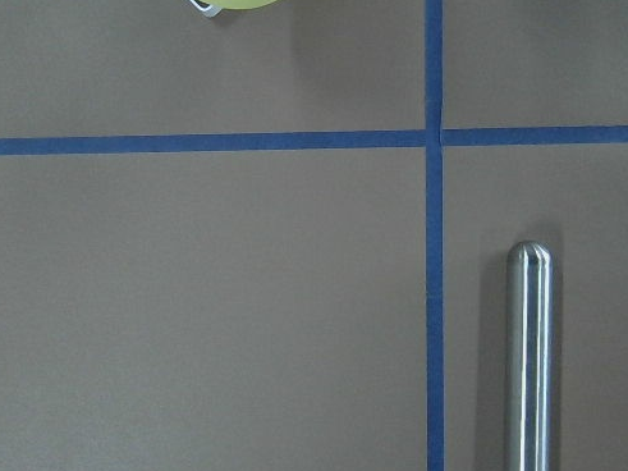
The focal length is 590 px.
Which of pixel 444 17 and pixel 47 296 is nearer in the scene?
pixel 444 17

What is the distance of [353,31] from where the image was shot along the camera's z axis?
337mm

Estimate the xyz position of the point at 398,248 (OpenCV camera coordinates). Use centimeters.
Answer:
(4.9, 0.8, 34.9)

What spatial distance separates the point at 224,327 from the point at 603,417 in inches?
9.05

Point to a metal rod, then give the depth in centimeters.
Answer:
(530, 379), 34.4 centimeters

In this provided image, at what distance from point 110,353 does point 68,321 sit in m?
0.032

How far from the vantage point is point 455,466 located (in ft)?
1.182

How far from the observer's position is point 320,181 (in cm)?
34.6

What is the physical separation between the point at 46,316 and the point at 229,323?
0.111 m

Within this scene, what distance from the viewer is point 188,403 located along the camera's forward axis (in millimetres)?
363

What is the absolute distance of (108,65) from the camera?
0.344 metres

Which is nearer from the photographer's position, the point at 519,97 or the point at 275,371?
the point at 519,97

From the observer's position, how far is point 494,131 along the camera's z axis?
1.114 ft

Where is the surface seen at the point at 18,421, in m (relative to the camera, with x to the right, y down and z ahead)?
(-0.181, 0.114, 0.368)

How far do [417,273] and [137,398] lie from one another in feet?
0.606

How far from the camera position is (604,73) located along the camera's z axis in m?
0.333

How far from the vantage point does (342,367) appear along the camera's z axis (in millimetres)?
357

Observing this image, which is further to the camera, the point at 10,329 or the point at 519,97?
the point at 10,329
